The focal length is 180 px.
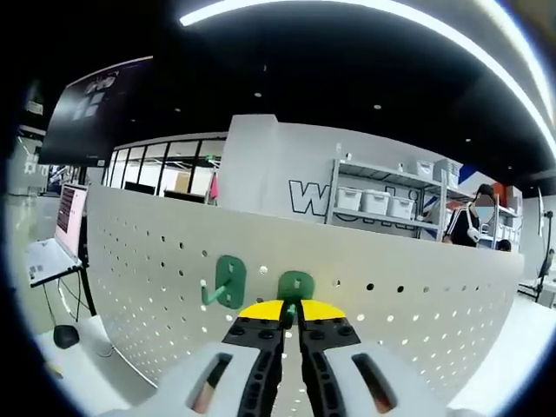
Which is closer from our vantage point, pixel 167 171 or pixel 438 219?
pixel 438 219

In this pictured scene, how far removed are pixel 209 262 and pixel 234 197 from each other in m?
2.582

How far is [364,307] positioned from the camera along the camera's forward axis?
0.113 meters

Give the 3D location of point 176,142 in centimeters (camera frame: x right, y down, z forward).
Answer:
(-258.5, -163.0, 344.1)

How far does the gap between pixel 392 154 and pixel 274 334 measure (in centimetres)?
298.1

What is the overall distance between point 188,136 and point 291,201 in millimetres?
2834

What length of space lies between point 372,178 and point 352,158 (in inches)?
16.37

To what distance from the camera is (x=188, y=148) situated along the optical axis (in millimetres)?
3406

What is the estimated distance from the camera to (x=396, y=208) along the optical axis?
189.3cm

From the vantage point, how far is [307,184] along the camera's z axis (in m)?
2.578

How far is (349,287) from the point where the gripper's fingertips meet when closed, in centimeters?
3.3

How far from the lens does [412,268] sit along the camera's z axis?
10.8 cm

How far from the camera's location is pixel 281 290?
121 millimetres

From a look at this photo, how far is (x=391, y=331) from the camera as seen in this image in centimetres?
10.8

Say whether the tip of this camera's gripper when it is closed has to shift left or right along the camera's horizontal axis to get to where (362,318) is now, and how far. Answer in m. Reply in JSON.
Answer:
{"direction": "right", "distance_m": 0.044}

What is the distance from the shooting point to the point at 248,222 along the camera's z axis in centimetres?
12.6

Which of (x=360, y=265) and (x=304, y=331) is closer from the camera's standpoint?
(x=304, y=331)

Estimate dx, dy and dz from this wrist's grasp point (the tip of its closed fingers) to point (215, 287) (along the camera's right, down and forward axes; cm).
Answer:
(-7.0, 0.4, 0.3)

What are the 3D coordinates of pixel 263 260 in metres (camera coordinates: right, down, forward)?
(-0.017, 0.033, 0.124)

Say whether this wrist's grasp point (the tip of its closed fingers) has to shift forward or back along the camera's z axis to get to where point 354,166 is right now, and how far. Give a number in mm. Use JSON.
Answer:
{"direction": "forward", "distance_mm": 1907}

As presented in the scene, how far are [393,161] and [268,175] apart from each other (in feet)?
6.328

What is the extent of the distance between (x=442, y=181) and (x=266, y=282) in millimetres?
2620

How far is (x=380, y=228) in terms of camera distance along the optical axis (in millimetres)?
2411

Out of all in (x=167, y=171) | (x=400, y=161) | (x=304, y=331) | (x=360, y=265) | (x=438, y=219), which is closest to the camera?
(x=304, y=331)

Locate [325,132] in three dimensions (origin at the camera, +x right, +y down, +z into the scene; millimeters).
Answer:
(555, -1231, 2566)

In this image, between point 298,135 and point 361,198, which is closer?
point 361,198

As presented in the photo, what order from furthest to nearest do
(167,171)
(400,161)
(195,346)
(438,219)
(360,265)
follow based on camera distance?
(167,171) → (400,161) → (438,219) → (195,346) → (360,265)
